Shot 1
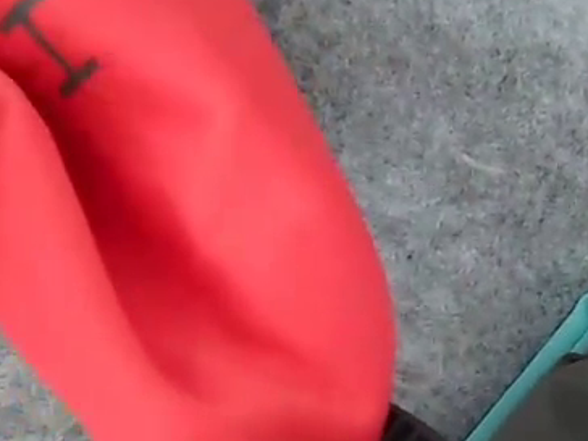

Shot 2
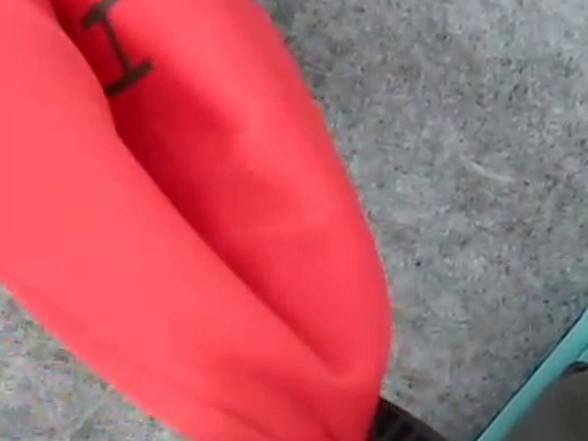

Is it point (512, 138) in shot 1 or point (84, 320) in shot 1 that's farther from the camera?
point (512, 138) in shot 1
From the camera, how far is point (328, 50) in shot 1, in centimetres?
21.6
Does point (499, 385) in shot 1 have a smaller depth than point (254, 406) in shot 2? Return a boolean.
False
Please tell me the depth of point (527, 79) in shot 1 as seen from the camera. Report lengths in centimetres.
21.5
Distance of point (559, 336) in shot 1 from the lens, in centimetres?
22.5
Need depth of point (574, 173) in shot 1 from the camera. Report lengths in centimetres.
22.0
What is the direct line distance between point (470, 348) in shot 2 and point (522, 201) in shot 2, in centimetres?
5.1
